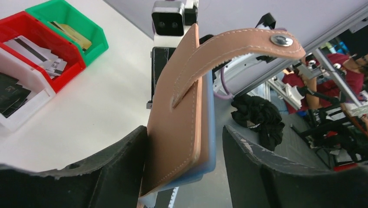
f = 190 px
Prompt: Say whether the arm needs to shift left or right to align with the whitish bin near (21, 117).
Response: left

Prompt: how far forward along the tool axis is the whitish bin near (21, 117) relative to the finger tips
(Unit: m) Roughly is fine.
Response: 0.15

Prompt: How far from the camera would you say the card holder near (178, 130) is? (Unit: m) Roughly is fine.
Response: 0.11

